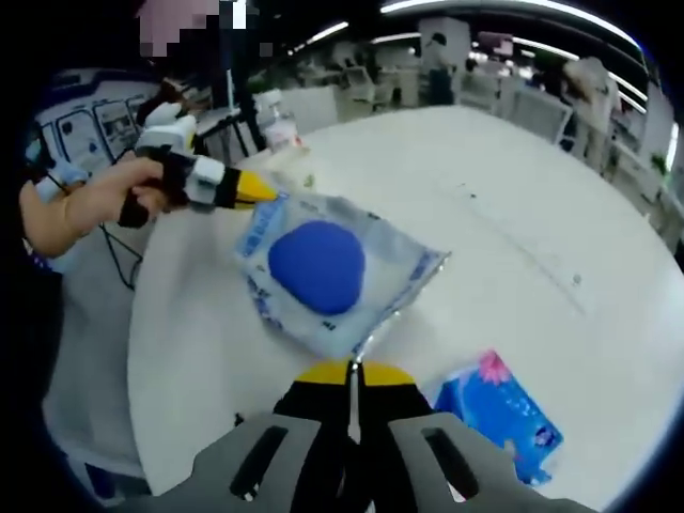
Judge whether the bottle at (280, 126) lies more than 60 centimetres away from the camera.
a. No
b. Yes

a

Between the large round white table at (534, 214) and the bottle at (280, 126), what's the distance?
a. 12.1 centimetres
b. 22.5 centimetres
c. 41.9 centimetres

c

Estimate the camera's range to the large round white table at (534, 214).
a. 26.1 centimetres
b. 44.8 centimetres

a

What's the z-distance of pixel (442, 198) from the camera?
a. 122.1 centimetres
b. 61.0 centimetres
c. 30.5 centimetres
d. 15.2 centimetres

c

